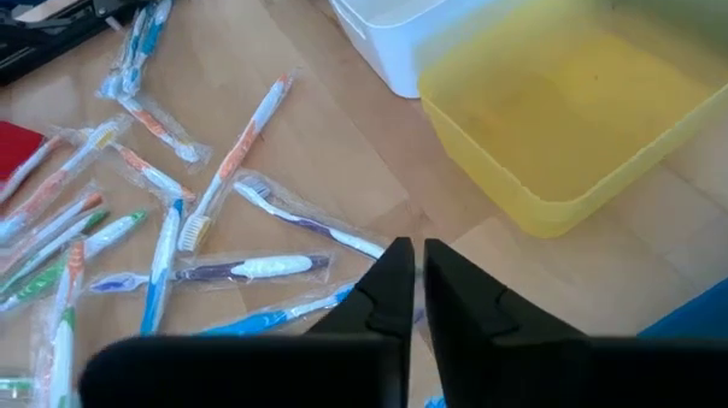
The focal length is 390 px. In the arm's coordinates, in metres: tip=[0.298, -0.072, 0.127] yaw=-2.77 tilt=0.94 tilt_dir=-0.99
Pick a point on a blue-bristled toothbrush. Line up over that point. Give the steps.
Blue-bristled toothbrush: pixel (258, 323)
Where the gripper would land: (467, 344)
Error right in the image ≈ -0.131 m
Error up in the image ≈ 0.017 m
Image right, in the arm's axes = (cos(yaw), sin(yaw)) = (cos(-2.77), sin(-2.77)) = (-0.932, -0.363)
Image up, in the arm's axes = (-sin(yaw), cos(yaw)) = (0.363, -0.932)
Move = error right · image right + error up · image up = -0.131 · (-0.932, -0.363) + 0.017 · (0.363, -0.932) = (0.128, 0.032) m
New position = tip + move = (0.298, -0.072) + (0.128, 0.032) = (0.426, -0.040) m
Length of the move = √(0.128² + 0.032²) = 0.132 m
Lined up already (within 0.02 m)? 0.132 ≥ 0.02, so no
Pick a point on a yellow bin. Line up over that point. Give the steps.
Yellow bin: pixel (580, 87)
Where the gripper would land: (467, 344)
Error right in the image ≈ 0.103 m
Error up in the image ≈ 0.179 m
Image right, in the arm's axes = (cos(yaw), sin(yaw)) = (cos(-2.77), sin(-2.77)) = (-0.932, -0.363)
Image up, in the arm's axes = (-sin(yaw), cos(yaw)) = (0.363, -0.932)
Move = error right · image right + error up · image up = 0.103 · (-0.932, -0.363) + 0.179 · (0.363, -0.932) = (-0.031, -0.204) m
New position = tip + move = (0.298, -0.072) + (-0.031, -0.204) = (0.267, -0.276) m
Length of the move = √((-0.031)² + (-0.204)²) = 0.206 m
Lined up already (within 0.02 m)? 0.206 ≥ 0.02, so no
